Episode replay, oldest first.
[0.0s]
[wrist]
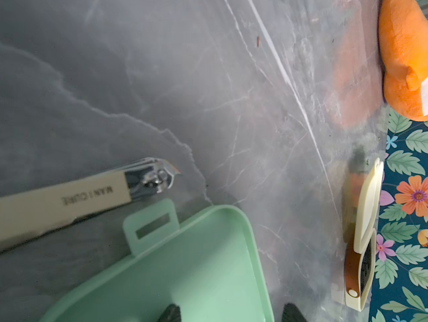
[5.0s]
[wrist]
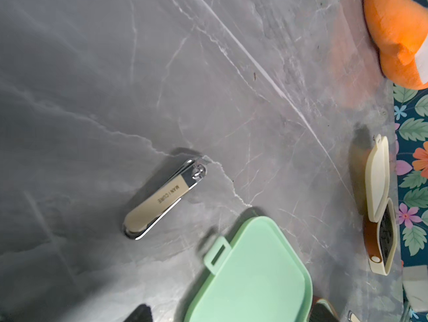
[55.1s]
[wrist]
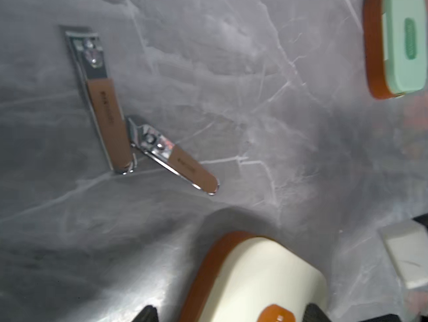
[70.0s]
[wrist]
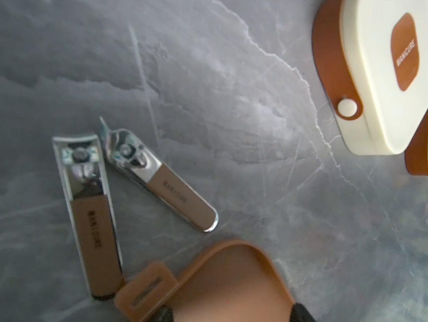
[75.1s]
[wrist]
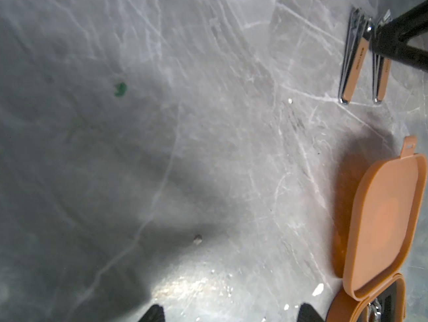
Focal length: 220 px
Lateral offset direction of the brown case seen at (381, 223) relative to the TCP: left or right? right
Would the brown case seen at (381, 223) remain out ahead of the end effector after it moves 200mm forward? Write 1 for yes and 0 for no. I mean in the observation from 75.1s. 0
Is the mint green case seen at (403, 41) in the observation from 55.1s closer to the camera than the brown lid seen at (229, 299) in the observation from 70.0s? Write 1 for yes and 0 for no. 0
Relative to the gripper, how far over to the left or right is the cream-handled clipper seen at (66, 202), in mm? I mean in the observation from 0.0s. 53mm to the left
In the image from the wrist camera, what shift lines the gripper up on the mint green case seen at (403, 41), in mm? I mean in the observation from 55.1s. 187mm to the right, then 115mm up
